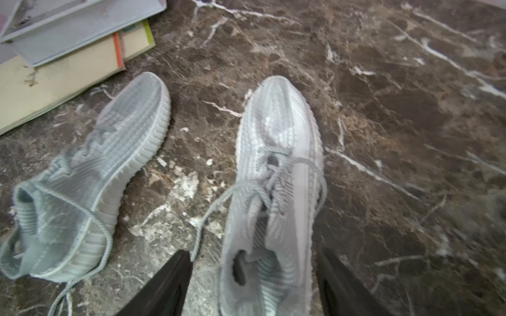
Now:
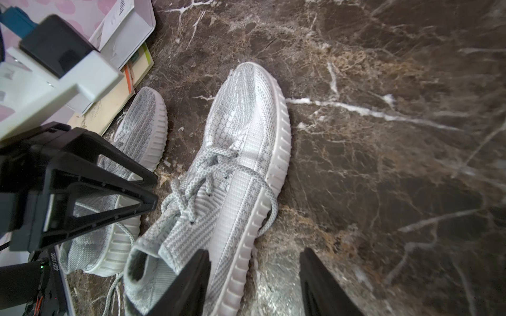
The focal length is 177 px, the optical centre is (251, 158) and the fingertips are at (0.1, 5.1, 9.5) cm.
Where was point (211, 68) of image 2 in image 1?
[228, 79]
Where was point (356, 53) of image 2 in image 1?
[361, 119]
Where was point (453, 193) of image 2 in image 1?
[411, 242]
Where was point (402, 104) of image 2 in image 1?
[387, 170]
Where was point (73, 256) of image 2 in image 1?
[31, 256]
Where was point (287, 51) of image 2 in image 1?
[306, 95]
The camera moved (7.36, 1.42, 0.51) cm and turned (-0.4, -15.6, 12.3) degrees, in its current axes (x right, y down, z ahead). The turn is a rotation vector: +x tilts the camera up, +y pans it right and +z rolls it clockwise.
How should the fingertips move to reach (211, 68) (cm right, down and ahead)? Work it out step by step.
In image 1: (228, 79)
Lens distortion: small
Corrected for the turn = (228, 79) rotated by (0.4, 15.6, -12.3) degrees = (260, 80)
Parallax in x = 260 − 211 = 49 px
Pixels from centre = 260 − 251 = 9 px
Depth = (focal length × move right − pixels from centre × move ahead) ÷ parallax = (177 × 7.36 − 9 × 0.51) ÷ 49 = (1302.72 − 4.59) ÷ 49 = 1298.13 ÷ 49 = 26.5 cm
Right of the camera ≈ -5.9 cm
Down from the camera ≈ -12.6 cm
From the fingertips = (right, down, depth) − fingertips = (-5.9, -12.6, 26.5) − (0.1, 5.1, 9.5) = (-6.0, -17.7, 17.0) cm
Is that point where the fingertips would close? no
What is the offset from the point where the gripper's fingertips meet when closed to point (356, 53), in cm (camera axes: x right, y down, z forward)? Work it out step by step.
In image 1: (361, 119)
Lens distortion: small
Corrected for the turn = (361, 119) rotated by (0.4, 15.6, -12.3) degrees = (428, 74)
Parallax in x = 428 − 356 = 72 px
Pixels from centre = 428 − 251 = 177 px
Depth = (focal length × move right − pixels from centre × move ahead) ÷ parallax = (177 × 7.36 − 177 × 0.51) ÷ 72 = (1302.72 − 90.27) ÷ 72 = 1212.45 ÷ 72 = 16.8 cm
Right of the camera ≈ 10.1 cm
Down from the camera ≈ -9.3 cm
From the fingertips = (right, down, depth) − fingertips = (10.1, -9.3, 16.8) − (0.1, 5.1, 9.5) = (10.0, -14.4, 7.3) cm
Is that point where the fingertips would close? no
